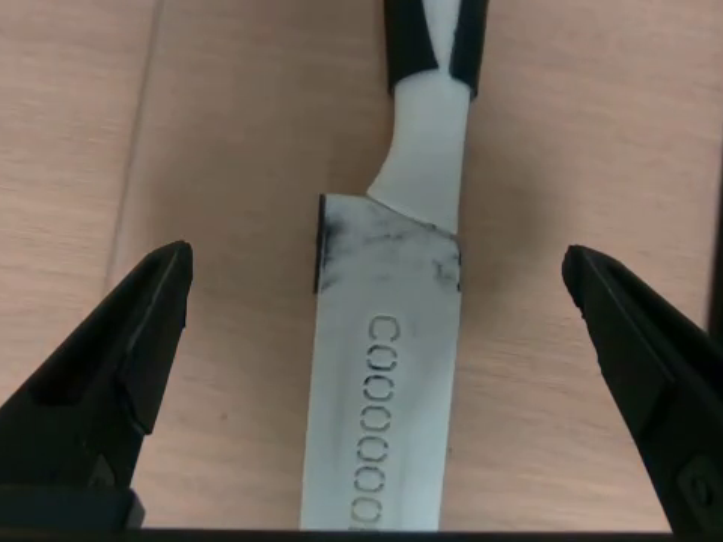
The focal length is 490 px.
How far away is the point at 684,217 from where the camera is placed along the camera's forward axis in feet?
0.662

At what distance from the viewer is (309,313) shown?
0.607 ft

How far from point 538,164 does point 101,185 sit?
16.9 cm

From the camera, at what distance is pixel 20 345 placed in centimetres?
17.4

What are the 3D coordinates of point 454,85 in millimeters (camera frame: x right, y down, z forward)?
(33, -67, 178)

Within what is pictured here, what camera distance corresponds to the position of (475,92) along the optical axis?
186 millimetres

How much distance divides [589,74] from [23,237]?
22.9 centimetres

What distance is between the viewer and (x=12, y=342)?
0.174 m

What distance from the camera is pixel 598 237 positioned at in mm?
200

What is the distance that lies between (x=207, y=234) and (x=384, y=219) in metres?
0.067

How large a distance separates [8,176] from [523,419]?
21.4cm

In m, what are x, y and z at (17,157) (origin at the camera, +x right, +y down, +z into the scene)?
(-0.128, -0.042, 0.179)

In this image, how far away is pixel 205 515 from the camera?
17.7 cm

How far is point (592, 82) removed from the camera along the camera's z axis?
7.99 inches

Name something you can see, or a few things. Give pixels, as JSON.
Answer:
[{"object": "knife", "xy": [386, 377]}]
